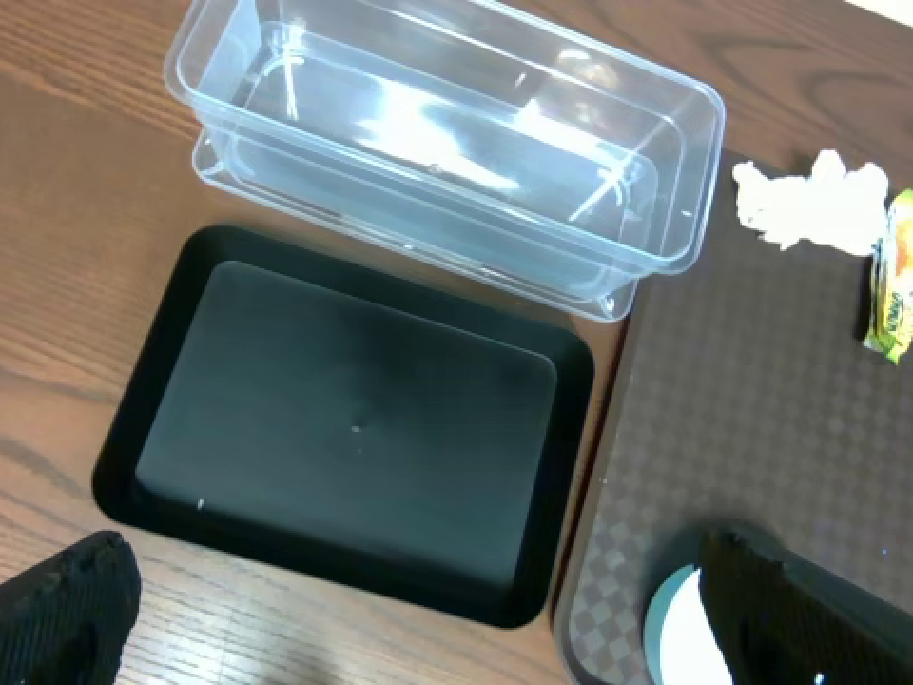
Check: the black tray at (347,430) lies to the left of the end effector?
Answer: Yes.
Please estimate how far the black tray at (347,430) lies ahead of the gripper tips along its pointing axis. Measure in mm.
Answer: 263 mm.
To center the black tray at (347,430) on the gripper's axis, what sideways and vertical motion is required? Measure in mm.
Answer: Left by 43 mm, down by 155 mm.
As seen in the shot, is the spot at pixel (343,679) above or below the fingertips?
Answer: Below.
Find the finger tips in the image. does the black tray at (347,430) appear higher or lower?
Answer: Higher.
